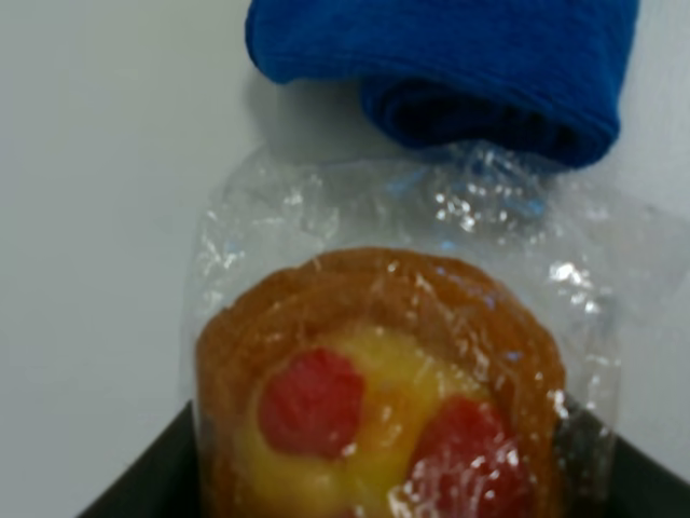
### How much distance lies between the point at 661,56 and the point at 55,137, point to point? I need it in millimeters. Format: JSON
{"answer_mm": 184}

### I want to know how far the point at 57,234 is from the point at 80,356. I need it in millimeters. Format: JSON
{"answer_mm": 40}

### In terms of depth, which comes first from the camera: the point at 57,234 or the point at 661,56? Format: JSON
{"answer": "point at 661,56"}

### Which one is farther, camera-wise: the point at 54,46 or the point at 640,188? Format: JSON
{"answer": "point at 54,46"}

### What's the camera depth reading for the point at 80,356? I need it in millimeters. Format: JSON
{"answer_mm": 199}

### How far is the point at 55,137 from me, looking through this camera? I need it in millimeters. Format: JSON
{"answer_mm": 218}

